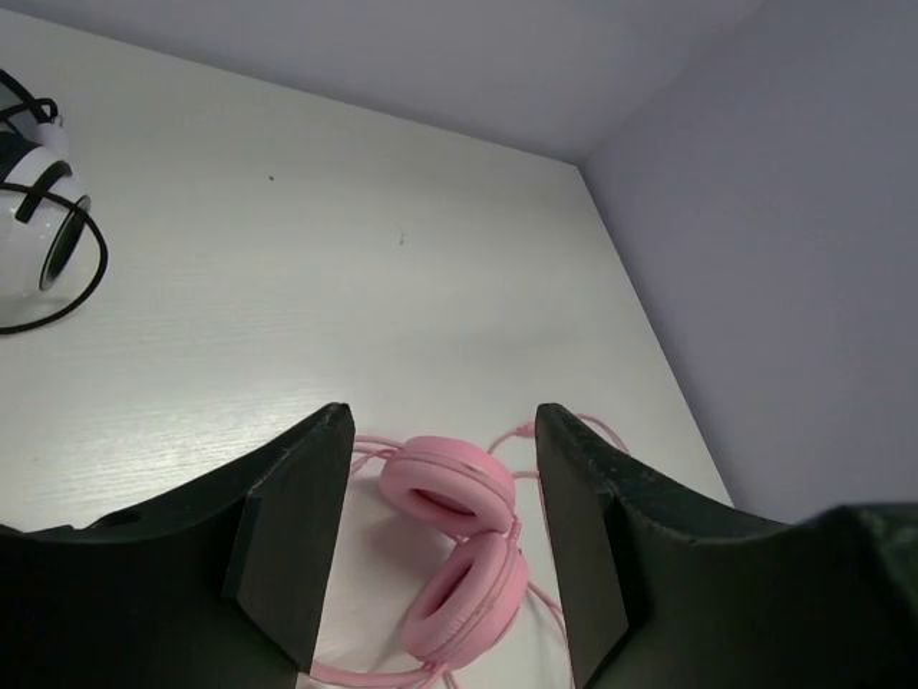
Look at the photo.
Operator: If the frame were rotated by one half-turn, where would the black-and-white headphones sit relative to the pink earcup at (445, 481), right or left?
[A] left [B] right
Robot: [B] right
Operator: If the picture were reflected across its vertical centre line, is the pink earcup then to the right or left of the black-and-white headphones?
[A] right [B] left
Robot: [B] left
